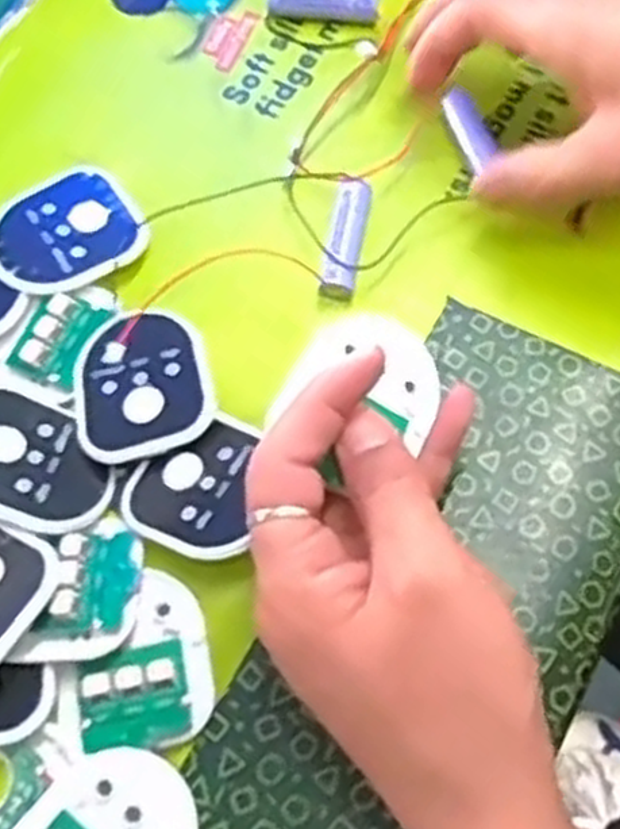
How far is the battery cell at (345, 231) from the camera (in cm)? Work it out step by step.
Edge pixels: (356, 178), (333, 299)
Actual span ≈ 4.8 cm
Span in the image = √((356 − 333)² + (299 − 178)²) = 123 px
Focal length ≈ 1020 px
Distance = focal length × actual span / span in the image = 1020 × 4.8 / 123 = 39.8 cm
